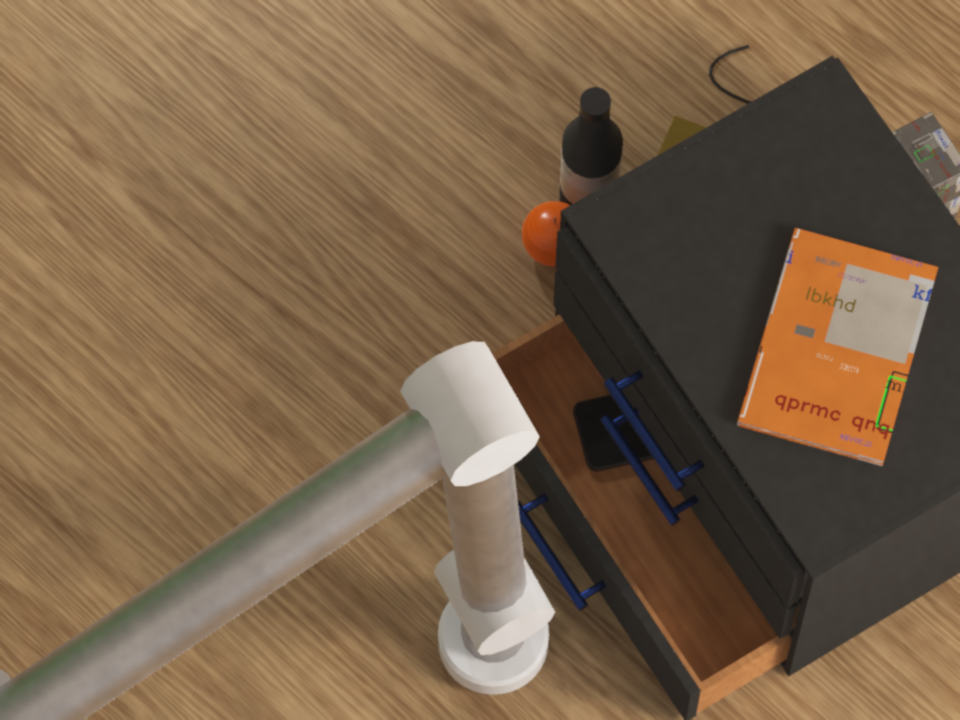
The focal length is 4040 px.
**What distance separates the bottle seen at (590, 148) from the camera? Round it.**
396 centimetres.

**If I drew a straight line from the point at (681, 225) to the book seen at (837, 347), how long would it be? Round it.**
19 centimetres.

**How far does the book seen at (837, 347) lie from the point of view of this shot? Round it.**
372 centimetres.

**Depth of the point at (181, 623) from the viewer? Round it.**
334 centimetres.

**Looking at this photo, what's the depth of the point at (753, 625)? Round it.**
394 centimetres.

